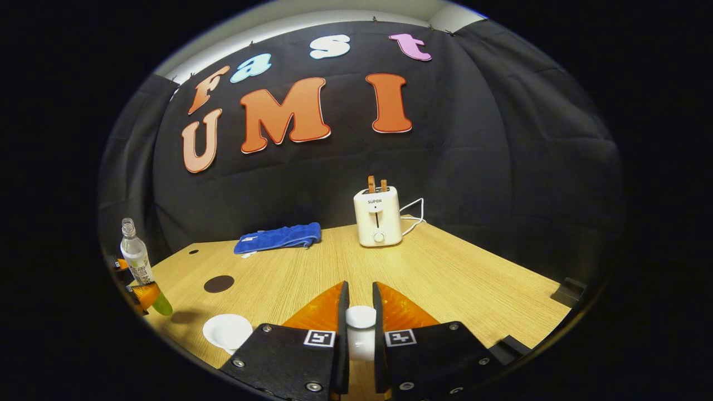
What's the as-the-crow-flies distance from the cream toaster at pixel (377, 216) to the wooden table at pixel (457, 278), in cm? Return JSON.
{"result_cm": 27.1}

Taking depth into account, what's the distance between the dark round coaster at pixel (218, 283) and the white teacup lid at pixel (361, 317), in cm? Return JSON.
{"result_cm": 44.9}

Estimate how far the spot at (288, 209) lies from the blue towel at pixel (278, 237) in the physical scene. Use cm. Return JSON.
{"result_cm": 14.4}

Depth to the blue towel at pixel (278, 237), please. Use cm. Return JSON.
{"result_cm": 60.9}

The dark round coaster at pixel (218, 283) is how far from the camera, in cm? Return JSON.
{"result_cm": 30.9}

